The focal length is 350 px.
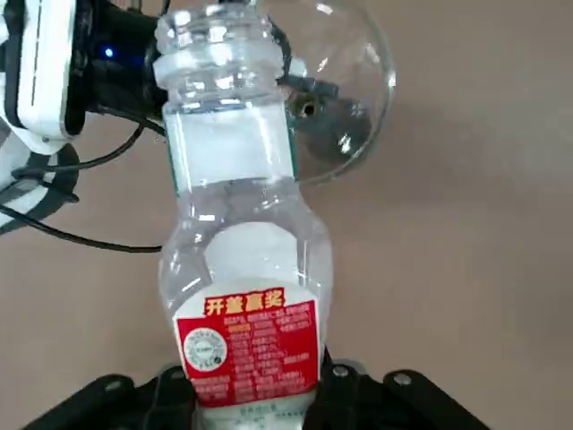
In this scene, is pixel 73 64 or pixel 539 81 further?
pixel 539 81

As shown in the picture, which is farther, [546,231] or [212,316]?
[546,231]

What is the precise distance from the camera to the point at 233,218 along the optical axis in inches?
4.02

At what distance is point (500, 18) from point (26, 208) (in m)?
0.621

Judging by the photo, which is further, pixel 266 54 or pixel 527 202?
pixel 527 202

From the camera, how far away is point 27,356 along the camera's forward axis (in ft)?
2.643

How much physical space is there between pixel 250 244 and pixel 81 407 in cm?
6.0

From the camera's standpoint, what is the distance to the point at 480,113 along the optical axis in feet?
1.622

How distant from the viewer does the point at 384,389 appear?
96mm

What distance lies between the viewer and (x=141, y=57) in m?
0.241

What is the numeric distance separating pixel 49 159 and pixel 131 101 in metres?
0.117

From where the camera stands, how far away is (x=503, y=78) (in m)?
0.482

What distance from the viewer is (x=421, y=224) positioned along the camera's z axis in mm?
533

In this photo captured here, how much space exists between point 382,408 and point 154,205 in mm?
640

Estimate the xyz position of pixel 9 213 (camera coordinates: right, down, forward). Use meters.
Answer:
(-0.250, -0.003, 0.309)

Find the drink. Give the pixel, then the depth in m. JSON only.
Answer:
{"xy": [243, 224], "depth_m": 0.102}

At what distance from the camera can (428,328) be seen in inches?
21.50

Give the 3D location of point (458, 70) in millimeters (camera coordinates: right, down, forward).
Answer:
(247, -211, 496)
